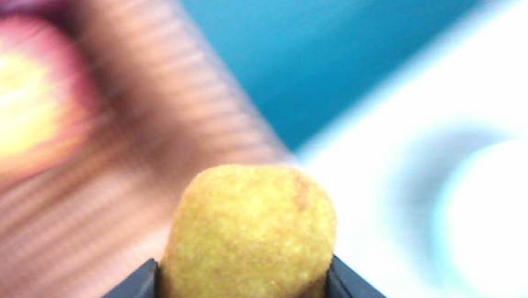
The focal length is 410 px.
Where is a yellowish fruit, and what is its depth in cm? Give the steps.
Location: (244, 272)
Edge pixels: (160, 270), (325, 284)
Size in pixels = √((325 - 160)² + (284 - 270)²) = 166 px
True size ≈ 4.4 cm
Depth = focal length × true size / size in pixels = 410 × 4.4 / 166 = 10.9 cm
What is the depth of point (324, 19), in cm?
29.5
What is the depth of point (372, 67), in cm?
29.4
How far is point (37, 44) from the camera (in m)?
0.20
